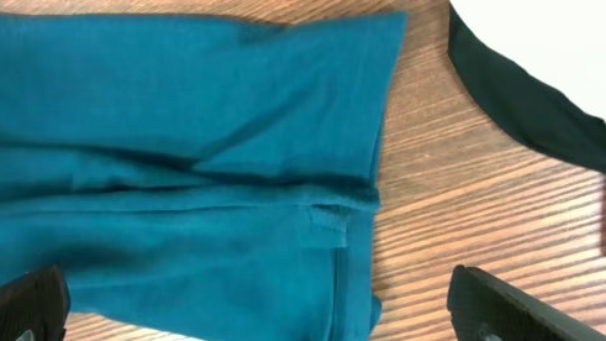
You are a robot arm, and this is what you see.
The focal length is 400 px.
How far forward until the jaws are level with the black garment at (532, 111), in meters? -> about 0.14m
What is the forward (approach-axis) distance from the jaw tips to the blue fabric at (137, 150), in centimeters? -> about 20cm
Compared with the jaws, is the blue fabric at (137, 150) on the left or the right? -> left
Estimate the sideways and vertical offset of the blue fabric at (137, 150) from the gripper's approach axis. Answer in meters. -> 0.10m to the left / 0.06m down
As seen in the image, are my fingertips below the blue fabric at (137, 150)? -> yes
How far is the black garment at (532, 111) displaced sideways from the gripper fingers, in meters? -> 0.15m to the right
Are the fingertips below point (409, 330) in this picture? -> no
